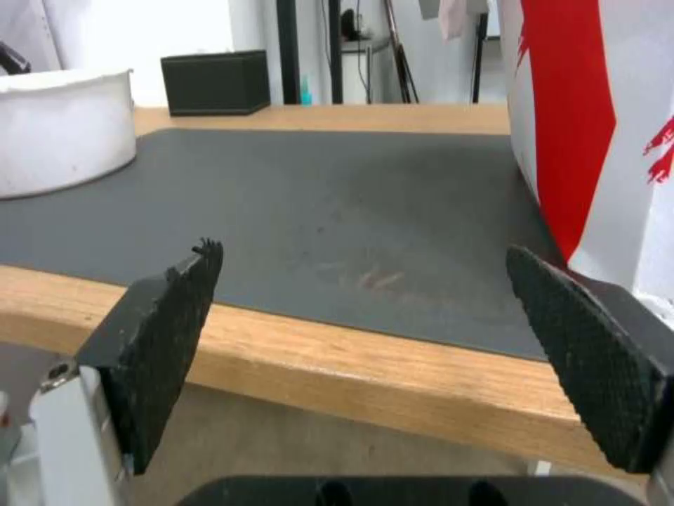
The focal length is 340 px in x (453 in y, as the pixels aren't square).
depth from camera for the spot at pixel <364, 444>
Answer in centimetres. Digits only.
110.0
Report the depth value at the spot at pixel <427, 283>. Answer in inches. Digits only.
9.2
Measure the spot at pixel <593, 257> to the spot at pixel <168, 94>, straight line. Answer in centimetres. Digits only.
81.6
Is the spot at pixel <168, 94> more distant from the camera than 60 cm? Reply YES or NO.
YES
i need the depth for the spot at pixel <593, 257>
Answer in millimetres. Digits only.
182
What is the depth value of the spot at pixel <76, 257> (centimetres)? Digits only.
29.1
